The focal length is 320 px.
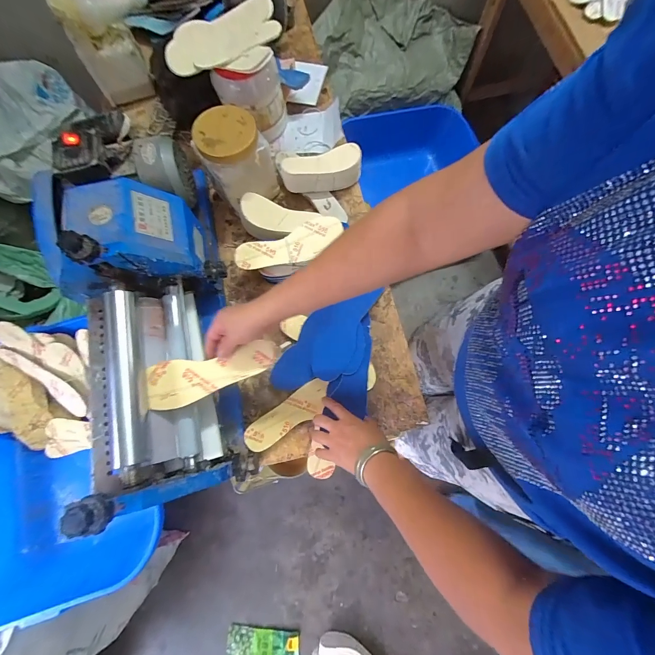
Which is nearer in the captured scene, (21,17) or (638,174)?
(638,174)

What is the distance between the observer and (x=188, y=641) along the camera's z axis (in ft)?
3.750

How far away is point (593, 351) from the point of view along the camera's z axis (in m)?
0.182

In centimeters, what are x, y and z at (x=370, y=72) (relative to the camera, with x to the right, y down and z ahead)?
(15.7, -93.9, 117.4)

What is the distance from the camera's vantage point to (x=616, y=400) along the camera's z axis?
17.7 cm

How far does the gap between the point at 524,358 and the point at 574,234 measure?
8.9 cm

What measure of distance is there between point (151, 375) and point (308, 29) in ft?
3.356

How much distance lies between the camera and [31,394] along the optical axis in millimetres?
836

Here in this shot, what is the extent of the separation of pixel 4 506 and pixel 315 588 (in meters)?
0.993

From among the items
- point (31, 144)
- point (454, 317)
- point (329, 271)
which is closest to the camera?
point (329, 271)

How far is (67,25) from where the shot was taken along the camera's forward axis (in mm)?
672

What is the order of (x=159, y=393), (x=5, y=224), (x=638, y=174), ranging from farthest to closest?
(x=5, y=224), (x=159, y=393), (x=638, y=174)

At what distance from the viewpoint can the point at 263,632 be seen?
1150 millimetres

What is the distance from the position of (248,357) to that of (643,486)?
1.471 feet

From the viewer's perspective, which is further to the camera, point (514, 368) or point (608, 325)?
point (514, 368)

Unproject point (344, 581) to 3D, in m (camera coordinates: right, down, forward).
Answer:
(0.063, 0.938, 1.175)

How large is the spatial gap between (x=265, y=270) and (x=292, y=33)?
0.737 m

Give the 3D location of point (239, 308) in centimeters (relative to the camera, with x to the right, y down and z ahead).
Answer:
(-12.4, -2.6, 44.8)

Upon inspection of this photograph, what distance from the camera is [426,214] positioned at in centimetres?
30.8

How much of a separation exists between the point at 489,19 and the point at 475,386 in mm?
1488

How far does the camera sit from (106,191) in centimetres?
51.0

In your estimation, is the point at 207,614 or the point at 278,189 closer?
the point at 278,189

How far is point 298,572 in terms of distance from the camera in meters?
1.188
